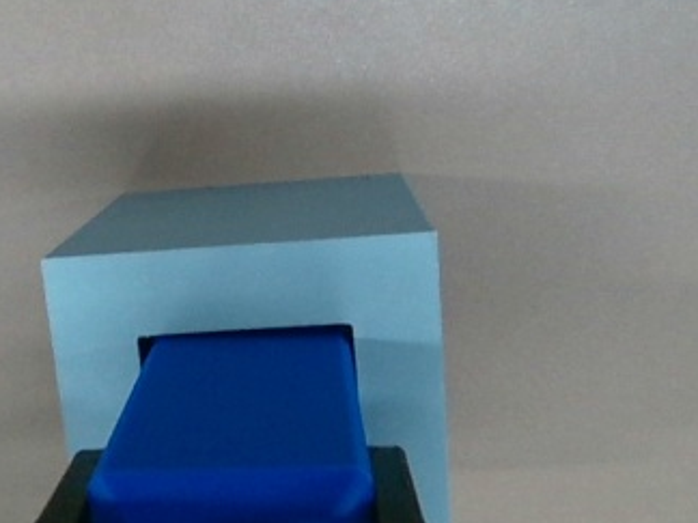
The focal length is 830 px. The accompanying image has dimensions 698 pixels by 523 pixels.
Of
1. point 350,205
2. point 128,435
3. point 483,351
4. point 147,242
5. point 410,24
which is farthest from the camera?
point 483,351

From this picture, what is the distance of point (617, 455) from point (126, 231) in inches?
7.22

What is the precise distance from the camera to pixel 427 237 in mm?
188

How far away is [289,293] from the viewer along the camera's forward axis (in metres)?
0.19

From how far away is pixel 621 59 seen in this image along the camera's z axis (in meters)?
0.26

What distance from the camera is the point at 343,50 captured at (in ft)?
0.83

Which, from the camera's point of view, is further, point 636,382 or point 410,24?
point 636,382

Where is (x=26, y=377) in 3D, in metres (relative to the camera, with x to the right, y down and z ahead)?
(-0.108, 0.039, 0.277)

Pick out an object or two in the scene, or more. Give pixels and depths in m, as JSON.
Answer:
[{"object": "square socket", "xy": [242, 336], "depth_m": 0.193}]

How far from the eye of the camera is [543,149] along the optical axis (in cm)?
26.3

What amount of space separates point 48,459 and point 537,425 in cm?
16.6

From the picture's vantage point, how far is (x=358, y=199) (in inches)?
9.04

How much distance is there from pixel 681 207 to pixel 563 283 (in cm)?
4.4

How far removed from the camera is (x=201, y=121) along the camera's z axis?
25.6 centimetres

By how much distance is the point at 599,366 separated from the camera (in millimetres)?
283

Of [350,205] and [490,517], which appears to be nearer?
[350,205]

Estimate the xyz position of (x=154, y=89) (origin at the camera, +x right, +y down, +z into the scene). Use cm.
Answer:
(-6.1, -5.4, 25.3)

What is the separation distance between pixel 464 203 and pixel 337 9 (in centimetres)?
7.3
